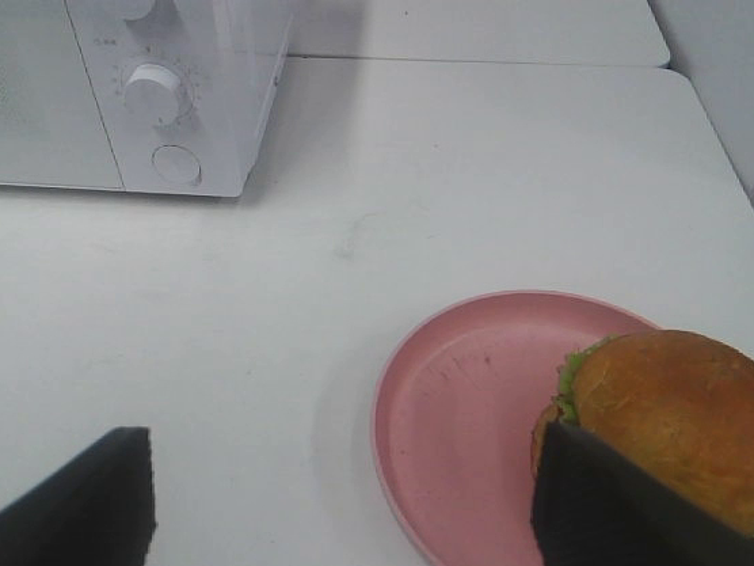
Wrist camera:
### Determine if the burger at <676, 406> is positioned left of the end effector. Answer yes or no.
No.

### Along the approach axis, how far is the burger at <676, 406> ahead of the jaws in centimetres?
It's 15.7 cm.

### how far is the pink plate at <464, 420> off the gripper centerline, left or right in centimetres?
7.8 cm to the right or so.

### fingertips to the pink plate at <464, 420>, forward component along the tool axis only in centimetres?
The pink plate at <464, 420> is 25.3 cm ahead.

